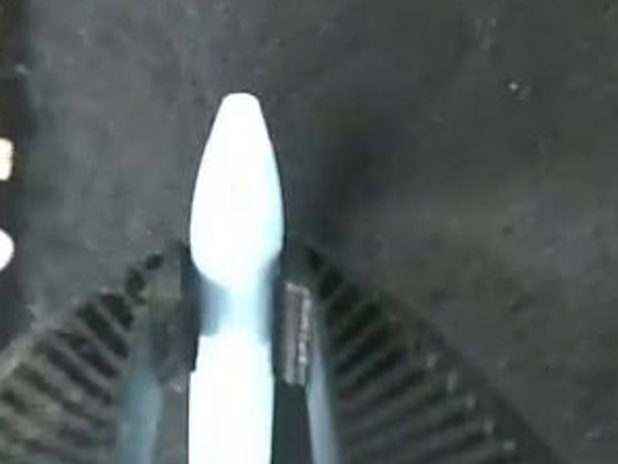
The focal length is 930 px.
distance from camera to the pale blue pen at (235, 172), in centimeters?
12.8 centimeters from the camera.
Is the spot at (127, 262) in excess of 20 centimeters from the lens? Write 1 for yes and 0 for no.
0
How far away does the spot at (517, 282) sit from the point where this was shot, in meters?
Looks like 0.139 meters.
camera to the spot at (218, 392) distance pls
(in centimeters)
13.7 centimeters or so.
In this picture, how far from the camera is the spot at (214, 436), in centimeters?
Approximately 14.0 centimeters.
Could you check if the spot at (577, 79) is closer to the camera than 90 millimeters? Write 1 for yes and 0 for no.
0
